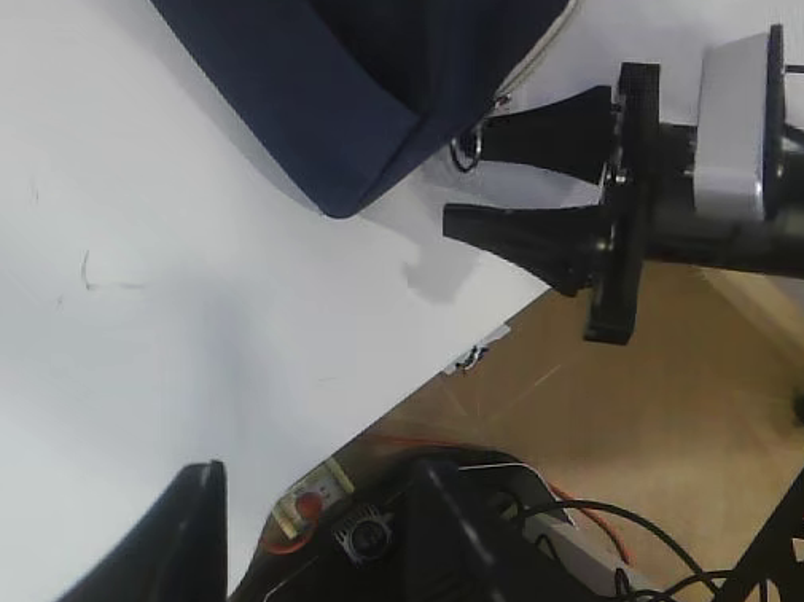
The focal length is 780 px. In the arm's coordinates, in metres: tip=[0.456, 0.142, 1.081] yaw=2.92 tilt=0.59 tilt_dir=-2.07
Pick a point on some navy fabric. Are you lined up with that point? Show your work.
Navy fabric: pixel (360, 64)
Where the gripper would land: (206, 484)
Offset right in the picture: about 0.051 m
Offset up in the picture: about 0.177 m
Picture right, in the arm's axes = (cos(yaw), sin(yaw)) = (cos(2.92), sin(2.92)) = (-0.976, 0.220)
Picture up, in the arm's axes = (-sin(yaw), cos(yaw)) = (-0.220, -0.976)
Move = offset right * picture right + offset up * picture up = 0.051 * (-0.976, 0.220) + 0.177 * (-0.220, -0.976) = (-0.089, -0.162) m
Goal = tip + move = (0.456, 0.142) + (-0.089, -0.162) = (0.367, -0.020) m
Distance to move = sqrt((-0.089)^2 + (-0.162)^2) = 0.185 m
Lined up (within 0.02 m)? 0.185 >= 0.02, so no
